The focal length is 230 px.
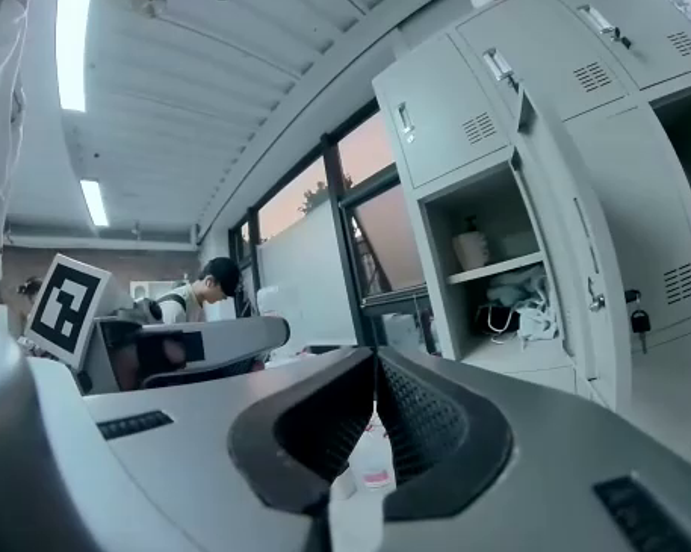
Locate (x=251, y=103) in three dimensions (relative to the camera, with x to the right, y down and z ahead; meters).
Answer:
(-0.868, -1.454, 1.600)

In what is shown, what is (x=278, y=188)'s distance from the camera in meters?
2.488

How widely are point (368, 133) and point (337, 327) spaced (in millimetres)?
1589

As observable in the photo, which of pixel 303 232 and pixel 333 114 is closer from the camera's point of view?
pixel 333 114

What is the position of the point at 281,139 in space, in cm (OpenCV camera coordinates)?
(-59.7, -118.6, 179.6)

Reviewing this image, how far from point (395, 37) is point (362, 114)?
666 millimetres

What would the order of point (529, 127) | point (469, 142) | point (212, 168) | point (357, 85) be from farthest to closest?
point (212, 168), point (357, 85), point (469, 142), point (529, 127)

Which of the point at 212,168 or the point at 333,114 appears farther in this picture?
the point at 212,168

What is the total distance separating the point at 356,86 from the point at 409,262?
1335mm

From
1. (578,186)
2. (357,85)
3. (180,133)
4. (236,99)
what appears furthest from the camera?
(180,133)

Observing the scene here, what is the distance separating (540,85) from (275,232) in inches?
103.89

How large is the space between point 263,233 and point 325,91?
192.3cm

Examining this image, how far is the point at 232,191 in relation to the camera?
101.69 inches

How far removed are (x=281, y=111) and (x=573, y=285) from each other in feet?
7.290

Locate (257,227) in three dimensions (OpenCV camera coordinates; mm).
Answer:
(-1190, -623, 2972)

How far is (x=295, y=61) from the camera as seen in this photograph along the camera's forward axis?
126.2cm

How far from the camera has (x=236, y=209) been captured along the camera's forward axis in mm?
3006

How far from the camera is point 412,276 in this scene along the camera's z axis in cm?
151.1

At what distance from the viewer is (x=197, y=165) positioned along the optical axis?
7.451 feet

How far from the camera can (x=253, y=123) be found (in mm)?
1837

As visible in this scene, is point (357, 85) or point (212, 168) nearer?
point (357, 85)

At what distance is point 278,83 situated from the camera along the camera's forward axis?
145.0cm

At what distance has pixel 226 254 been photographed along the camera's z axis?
3.533 m
